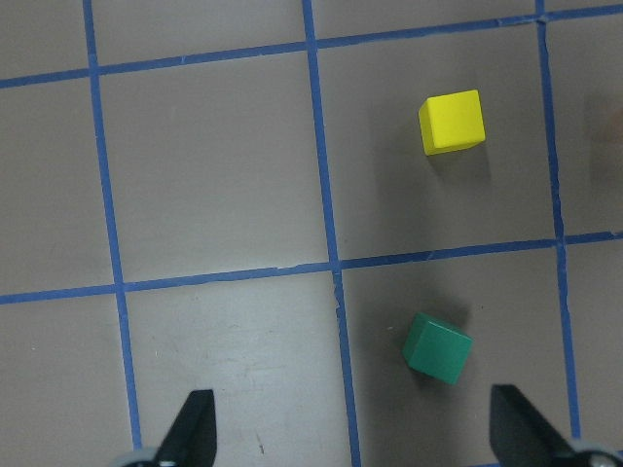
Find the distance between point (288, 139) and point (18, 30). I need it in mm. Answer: Straight line: 318 millimetres.
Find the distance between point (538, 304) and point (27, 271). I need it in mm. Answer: Straight line: 556 millimetres.
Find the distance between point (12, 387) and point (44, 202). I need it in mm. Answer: Straight line: 210 millimetres.
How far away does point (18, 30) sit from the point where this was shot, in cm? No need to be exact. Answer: It's 49 centimetres away.
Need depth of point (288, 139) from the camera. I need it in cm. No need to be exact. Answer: It's roughly 48 centimetres from the lens.
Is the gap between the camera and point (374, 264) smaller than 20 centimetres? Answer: no
